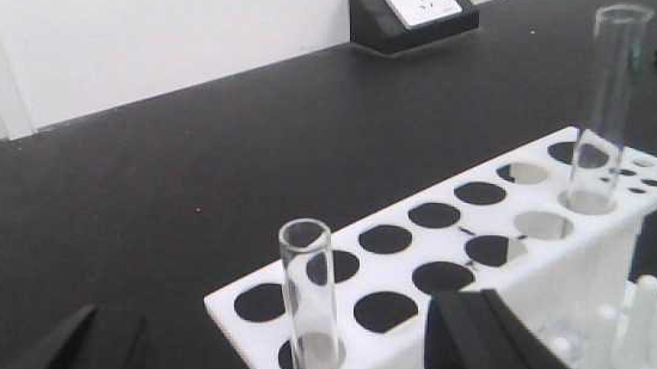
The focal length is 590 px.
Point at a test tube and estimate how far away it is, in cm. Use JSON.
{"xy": [621, 23], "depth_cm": 20.9}
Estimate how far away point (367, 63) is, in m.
0.723
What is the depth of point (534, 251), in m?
0.234
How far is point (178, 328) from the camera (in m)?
0.357
